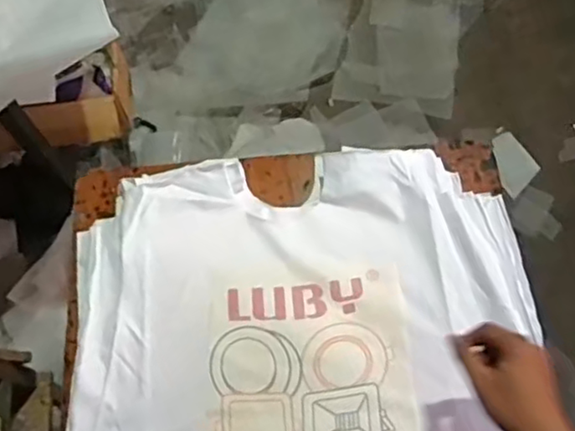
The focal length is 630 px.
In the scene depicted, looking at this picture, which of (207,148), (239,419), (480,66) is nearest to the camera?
(239,419)

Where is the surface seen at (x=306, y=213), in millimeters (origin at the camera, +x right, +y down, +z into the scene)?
(26, -2, 861)

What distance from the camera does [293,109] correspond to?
178.9 cm

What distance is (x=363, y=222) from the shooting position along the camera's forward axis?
0.856m

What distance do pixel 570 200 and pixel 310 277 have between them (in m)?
1.157

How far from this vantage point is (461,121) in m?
1.765

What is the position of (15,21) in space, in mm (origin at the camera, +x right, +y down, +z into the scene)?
(-421, -300, 976)

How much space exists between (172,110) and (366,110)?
0.553 m

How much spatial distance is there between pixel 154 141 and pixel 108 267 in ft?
3.243

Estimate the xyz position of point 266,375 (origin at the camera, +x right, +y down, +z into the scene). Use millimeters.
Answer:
(-26, 198, 767)

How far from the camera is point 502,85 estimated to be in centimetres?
188.1

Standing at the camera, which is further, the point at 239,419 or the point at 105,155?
the point at 105,155

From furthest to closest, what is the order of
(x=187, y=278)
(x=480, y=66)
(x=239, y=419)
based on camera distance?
(x=480, y=66)
(x=187, y=278)
(x=239, y=419)

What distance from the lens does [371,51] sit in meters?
1.899

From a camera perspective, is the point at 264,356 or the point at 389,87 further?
the point at 389,87

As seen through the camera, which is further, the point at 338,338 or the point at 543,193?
the point at 543,193

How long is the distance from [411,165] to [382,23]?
113.4cm

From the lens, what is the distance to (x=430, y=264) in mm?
822

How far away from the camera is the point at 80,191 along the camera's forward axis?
2.933ft

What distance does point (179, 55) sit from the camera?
1.796 m

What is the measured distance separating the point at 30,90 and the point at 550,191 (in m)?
1.351

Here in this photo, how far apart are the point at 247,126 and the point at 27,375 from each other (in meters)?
0.933

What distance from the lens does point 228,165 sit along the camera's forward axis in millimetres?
857
